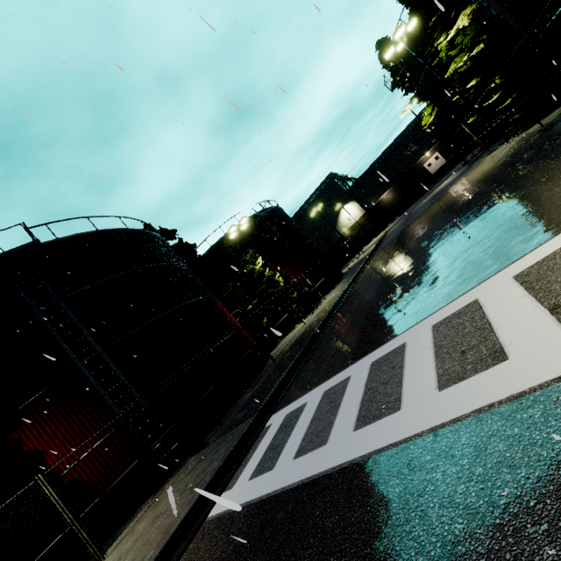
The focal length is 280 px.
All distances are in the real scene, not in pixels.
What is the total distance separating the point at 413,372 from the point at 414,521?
218 centimetres

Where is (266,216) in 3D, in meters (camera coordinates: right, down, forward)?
(-1.57, -7.35, 32.44)

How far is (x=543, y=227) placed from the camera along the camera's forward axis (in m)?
4.85

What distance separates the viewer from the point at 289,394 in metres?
8.48

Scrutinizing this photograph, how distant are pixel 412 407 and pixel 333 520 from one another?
61.1 inches

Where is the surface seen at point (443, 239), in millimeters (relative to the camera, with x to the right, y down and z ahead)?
(5737, -1430, 9844)

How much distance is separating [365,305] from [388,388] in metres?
6.57

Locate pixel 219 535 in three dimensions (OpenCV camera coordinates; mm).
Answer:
(-994, 4156, 4578)

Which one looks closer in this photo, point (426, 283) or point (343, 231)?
point (426, 283)

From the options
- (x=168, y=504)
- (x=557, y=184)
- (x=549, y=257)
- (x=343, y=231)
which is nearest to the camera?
(x=549, y=257)

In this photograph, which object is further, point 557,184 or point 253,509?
point 557,184

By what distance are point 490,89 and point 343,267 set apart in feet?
139

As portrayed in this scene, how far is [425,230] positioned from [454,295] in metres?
10.8

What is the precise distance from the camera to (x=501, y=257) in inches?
202

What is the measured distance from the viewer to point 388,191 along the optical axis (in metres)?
57.7

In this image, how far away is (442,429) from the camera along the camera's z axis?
2861 mm

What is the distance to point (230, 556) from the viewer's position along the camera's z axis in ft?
12.7

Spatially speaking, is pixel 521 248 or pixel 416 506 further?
pixel 521 248

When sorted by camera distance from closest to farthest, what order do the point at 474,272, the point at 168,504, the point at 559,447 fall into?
the point at 559,447, the point at 474,272, the point at 168,504

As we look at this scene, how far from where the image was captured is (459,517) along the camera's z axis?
206 centimetres

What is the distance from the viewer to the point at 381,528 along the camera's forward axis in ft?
8.09

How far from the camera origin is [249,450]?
6945 millimetres

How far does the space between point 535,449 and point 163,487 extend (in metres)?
11.5
